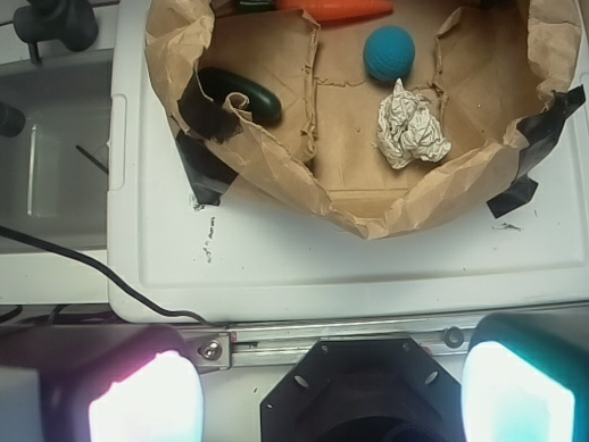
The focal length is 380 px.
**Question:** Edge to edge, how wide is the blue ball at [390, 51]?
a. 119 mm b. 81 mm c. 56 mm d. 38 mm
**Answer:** d

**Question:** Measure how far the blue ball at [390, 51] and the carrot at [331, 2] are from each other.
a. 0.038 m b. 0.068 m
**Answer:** b

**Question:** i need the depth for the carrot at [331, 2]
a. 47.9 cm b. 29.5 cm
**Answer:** b

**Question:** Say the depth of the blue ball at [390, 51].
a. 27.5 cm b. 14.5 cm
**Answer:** a

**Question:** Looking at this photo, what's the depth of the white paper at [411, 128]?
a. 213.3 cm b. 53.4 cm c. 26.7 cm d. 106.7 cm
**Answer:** c

